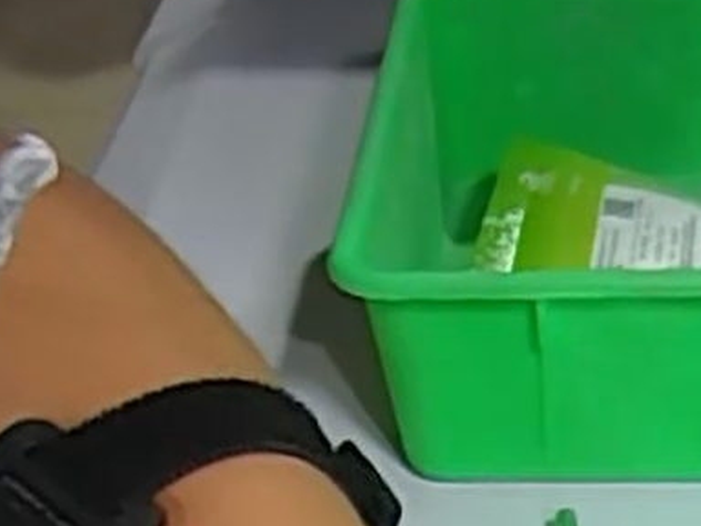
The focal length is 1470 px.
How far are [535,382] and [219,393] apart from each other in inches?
3.16

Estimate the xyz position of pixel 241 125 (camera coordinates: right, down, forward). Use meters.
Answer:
(-0.038, -0.049, 0.535)

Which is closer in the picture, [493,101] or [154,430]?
[154,430]

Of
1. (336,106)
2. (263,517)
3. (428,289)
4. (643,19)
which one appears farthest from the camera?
(336,106)

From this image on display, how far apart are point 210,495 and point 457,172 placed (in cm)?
21.8

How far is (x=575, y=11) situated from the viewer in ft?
1.32

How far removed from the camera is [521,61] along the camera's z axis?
409 mm

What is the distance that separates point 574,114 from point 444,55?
4.2cm

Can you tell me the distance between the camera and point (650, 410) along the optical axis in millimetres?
310

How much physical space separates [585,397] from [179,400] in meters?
0.10

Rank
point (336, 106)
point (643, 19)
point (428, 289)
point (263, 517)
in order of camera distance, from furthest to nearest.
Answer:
1. point (336, 106)
2. point (643, 19)
3. point (428, 289)
4. point (263, 517)

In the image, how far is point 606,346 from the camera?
0.30 meters

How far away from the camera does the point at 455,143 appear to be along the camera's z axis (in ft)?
1.41

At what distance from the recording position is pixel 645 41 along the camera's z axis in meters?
0.41

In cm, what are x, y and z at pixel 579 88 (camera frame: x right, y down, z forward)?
(6.5, -5.0, 41.6)

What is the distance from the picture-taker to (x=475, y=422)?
0.32 m

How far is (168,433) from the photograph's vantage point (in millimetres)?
250

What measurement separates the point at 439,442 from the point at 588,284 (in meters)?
0.06

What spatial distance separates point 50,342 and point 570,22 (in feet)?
0.65

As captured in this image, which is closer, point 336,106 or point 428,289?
point 428,289

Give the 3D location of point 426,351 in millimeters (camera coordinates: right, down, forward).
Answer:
(16, 19, 310)

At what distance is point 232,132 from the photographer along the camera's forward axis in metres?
0.54

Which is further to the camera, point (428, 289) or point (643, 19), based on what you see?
point (643, 19)
